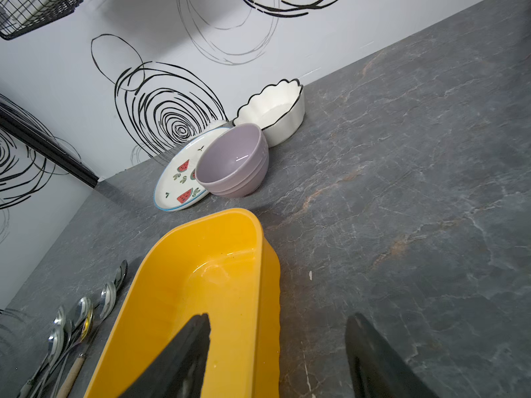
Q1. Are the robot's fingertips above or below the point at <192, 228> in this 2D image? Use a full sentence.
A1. In the 2D image, the robot's fingertips are below the point at <192, 228>.

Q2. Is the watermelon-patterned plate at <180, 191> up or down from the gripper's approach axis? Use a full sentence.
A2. For pointing at the watermelon-patterned plate at <180, 191>, the required vertical shift in the gripper's own frame is down.

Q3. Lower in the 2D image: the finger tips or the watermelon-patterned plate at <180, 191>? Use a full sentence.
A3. The finger tips are lower in the 2D image.

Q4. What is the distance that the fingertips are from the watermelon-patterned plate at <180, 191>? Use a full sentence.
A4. From the fingertips, the distance to the watermelon-patterned plate at <180, 191> comes to 399 mm.

